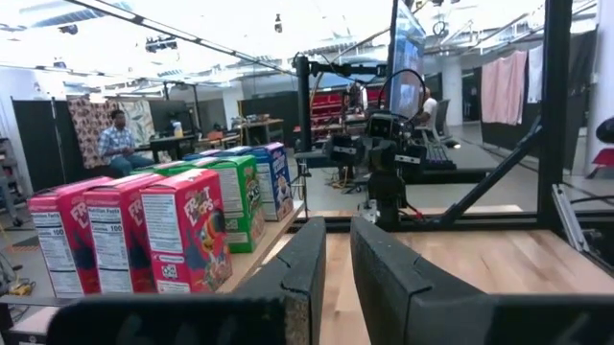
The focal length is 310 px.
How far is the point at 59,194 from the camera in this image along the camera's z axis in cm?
29.9

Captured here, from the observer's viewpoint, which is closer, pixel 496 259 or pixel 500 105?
pixel 496 259

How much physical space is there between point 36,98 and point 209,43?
267.5 centimetres

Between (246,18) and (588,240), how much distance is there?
4964 mm

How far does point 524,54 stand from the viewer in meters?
4.655

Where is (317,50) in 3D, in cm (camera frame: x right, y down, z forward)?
(11.7, -199.2, 492.9)

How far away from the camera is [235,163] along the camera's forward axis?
390 mm

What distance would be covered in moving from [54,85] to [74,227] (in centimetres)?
599.0

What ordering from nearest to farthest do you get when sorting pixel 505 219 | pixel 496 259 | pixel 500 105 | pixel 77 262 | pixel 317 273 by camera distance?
1. pixel 317 273
2. pixel 77 262
3. pixel 496 259
4. pixel 505 219
5. pixel 500 105

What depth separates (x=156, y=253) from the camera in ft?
0.951

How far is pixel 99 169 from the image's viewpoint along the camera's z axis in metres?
5.288

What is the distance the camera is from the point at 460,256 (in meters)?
0.630

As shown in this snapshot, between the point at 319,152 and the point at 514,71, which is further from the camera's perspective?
the point at 514,71

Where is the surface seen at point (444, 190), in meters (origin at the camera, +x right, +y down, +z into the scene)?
(0.541, 0.059, 1.242)

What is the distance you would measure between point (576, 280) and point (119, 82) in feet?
19.536

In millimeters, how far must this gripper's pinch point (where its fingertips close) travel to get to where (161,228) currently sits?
228

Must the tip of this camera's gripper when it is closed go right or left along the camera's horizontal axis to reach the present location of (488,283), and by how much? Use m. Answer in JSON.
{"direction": "right", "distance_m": 0.300}

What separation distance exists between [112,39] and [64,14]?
28.02 inches

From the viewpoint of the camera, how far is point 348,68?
1.332 metres

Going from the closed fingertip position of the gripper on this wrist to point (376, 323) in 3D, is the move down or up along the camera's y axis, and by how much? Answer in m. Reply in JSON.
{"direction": "down", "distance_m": 0.018}

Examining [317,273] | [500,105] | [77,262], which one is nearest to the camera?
[317,273]

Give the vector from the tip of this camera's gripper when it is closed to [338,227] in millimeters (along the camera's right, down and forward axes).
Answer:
(65, 119, 712)

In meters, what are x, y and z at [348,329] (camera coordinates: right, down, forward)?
(0.058, 0.229, 0.460)

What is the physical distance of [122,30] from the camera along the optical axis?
4800 millimetres

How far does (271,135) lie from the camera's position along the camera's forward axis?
5346mm

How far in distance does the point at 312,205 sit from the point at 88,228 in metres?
3.413

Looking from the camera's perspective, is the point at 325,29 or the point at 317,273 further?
the point at 325,29
